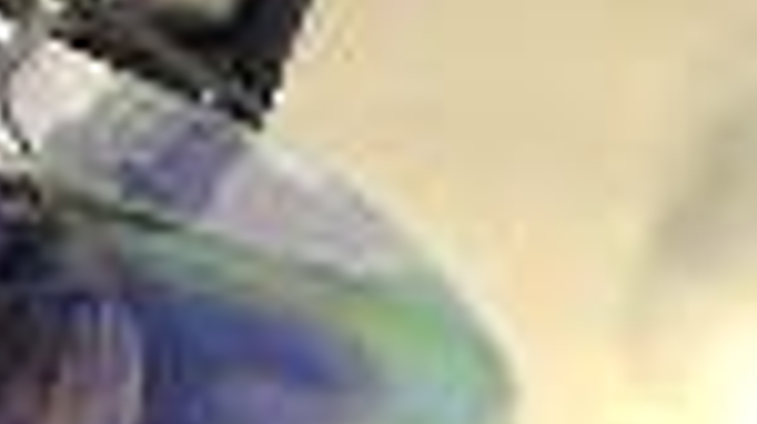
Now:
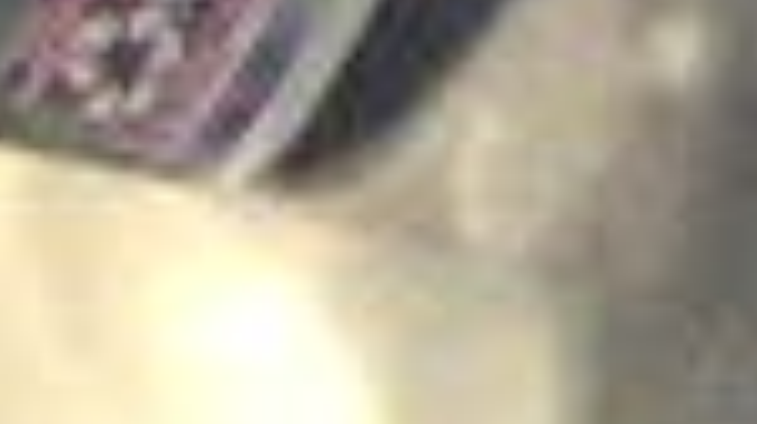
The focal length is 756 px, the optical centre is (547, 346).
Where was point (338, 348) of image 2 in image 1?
out of view
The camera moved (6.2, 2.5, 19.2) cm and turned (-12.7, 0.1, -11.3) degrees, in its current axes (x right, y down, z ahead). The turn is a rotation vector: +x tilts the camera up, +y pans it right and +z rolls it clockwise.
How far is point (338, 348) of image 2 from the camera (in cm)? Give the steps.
In image 1: out of view, so can't triangulate
Depth by eye ≈ 11.1 cm
